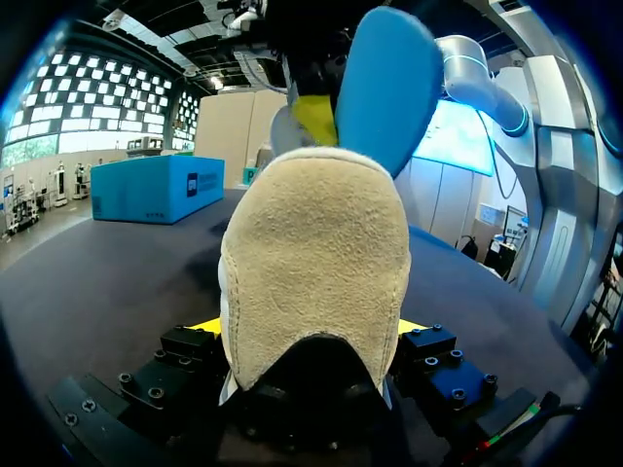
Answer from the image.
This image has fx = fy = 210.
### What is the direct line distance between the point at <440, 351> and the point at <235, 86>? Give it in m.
6.590 meters

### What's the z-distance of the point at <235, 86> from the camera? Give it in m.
4.430 meters, roughly.

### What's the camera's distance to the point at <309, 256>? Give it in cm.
5.5 centimeters, roughly.

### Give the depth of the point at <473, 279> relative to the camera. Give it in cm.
The point at <473, 279> sits about 25.9 centimeters away.

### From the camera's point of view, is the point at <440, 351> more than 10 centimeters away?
Nope

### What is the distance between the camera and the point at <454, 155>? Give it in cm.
It's about 143.1 centimeters away.

